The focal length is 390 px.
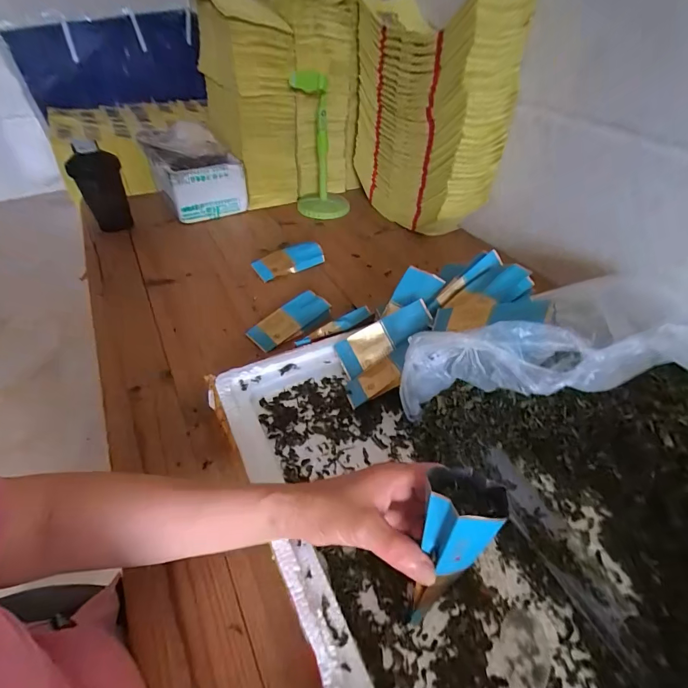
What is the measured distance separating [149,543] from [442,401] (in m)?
0.303

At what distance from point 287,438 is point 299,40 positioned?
29.46 inches

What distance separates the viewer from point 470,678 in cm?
28.4

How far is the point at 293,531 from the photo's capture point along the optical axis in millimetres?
295

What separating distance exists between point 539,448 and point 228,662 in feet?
1.151

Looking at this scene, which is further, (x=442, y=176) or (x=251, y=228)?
(x=251, y=228)

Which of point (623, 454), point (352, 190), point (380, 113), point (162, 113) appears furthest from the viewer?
point (162, 113)

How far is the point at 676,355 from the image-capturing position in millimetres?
303

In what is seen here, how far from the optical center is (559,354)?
0.379m

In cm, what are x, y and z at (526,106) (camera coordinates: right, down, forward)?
(32.5, -42.2, 69.4)

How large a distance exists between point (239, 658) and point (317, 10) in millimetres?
964

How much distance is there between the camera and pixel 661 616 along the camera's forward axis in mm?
310

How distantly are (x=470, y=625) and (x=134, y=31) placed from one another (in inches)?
95.40

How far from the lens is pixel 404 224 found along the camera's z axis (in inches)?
34.36

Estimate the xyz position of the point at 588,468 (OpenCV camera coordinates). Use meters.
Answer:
(0.250, 0.128, 0.400)

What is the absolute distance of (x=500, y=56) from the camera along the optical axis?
24.19 inches

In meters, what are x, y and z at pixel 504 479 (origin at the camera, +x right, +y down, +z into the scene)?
(0.159, 0.134, 0.386)

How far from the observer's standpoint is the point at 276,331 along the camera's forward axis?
58.4 centimetres

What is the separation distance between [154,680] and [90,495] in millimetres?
148

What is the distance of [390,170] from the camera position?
81.3 centimetres

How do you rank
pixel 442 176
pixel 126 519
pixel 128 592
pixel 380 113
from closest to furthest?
pixel 126 519 < pixel 128 592 < pixel 442 176 < pixel 380 113

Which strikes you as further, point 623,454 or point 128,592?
point 623,454

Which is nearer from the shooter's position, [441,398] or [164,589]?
[164,589]
